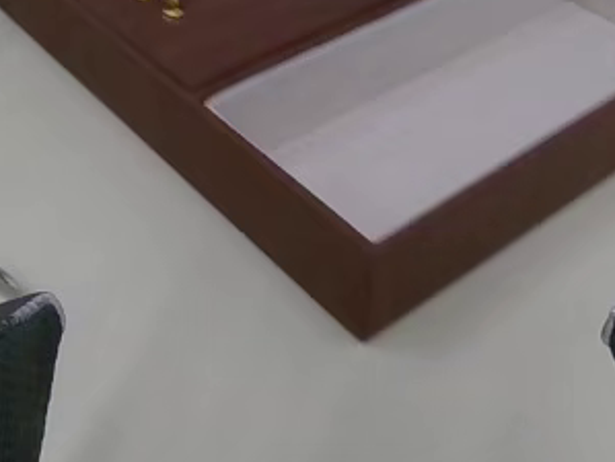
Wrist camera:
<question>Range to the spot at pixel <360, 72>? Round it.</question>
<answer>The depth is 0.23 m.</answer>
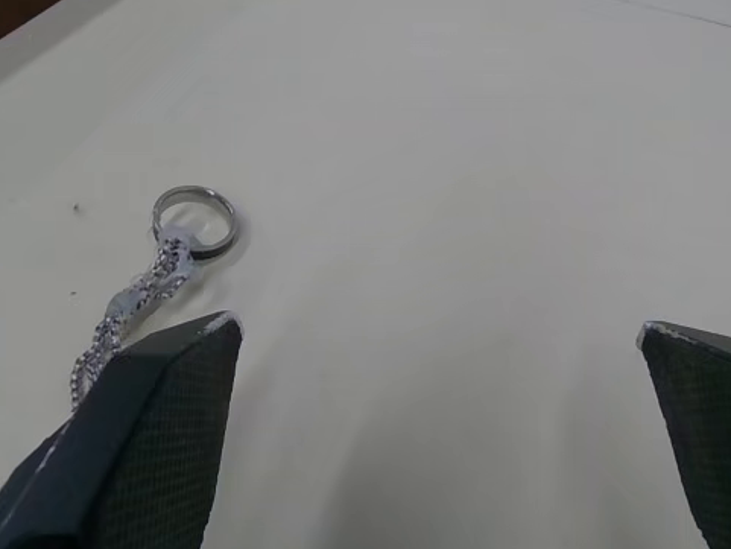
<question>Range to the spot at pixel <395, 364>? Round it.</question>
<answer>The depth is 0.14 m.</answer>
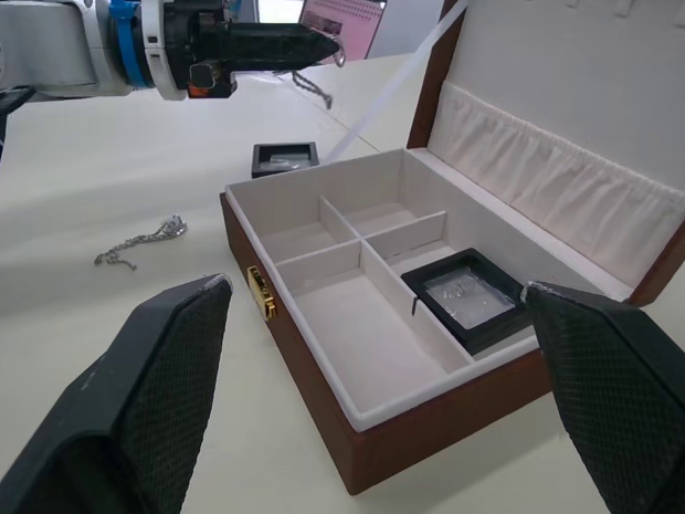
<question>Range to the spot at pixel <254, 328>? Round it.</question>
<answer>The depth is 0.29 m.</answer>
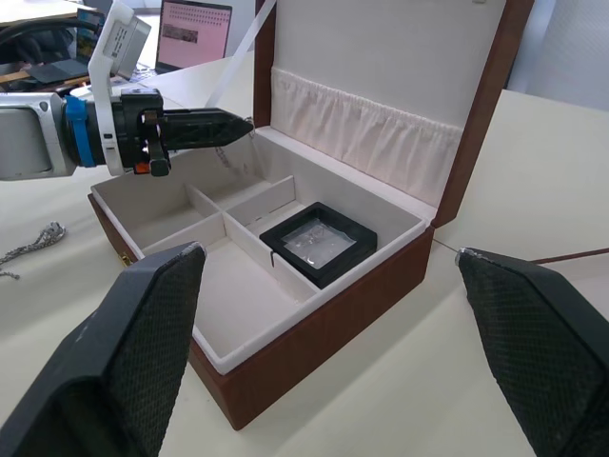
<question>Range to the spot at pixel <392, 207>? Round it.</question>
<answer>The depth is 0.28 m.</answer>
